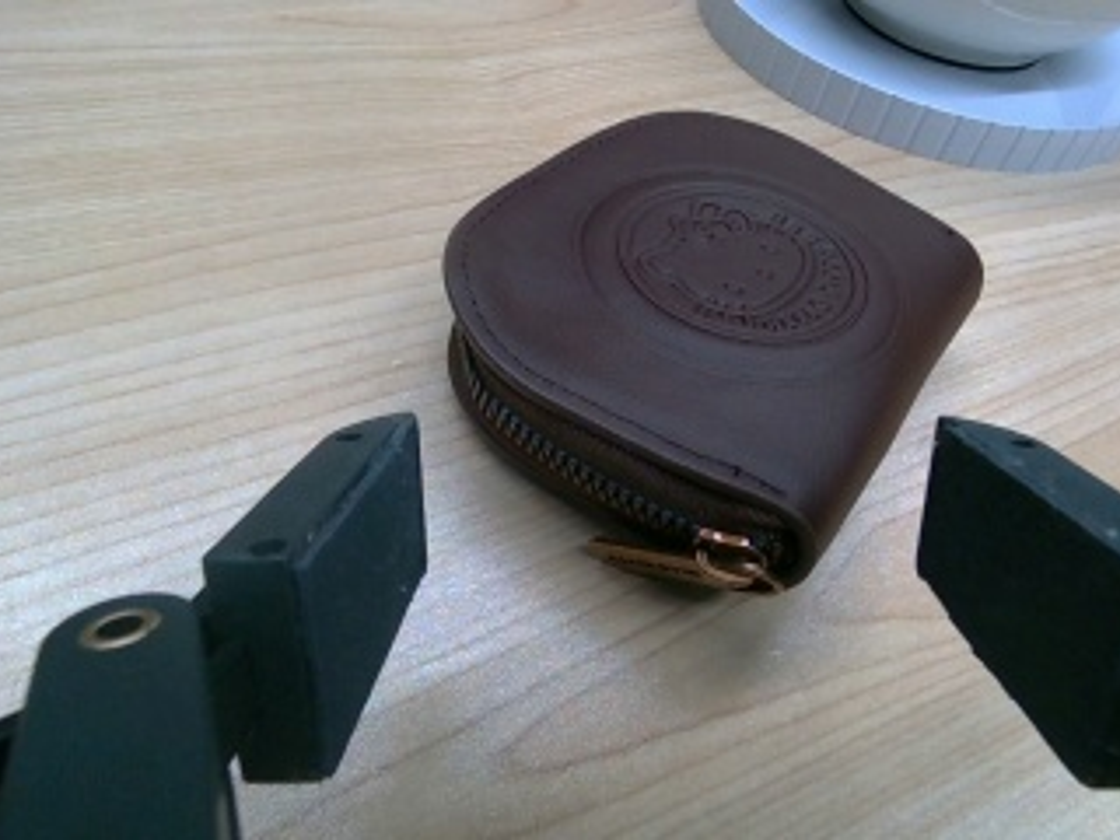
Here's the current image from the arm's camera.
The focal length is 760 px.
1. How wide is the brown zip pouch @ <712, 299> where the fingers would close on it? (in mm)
85 mm wide.
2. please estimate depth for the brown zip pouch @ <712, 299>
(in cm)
It's about 13.8 cm away.
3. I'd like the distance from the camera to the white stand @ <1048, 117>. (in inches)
Looks like 9.3 in.
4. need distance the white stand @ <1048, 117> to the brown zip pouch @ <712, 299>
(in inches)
approx 6.7 in
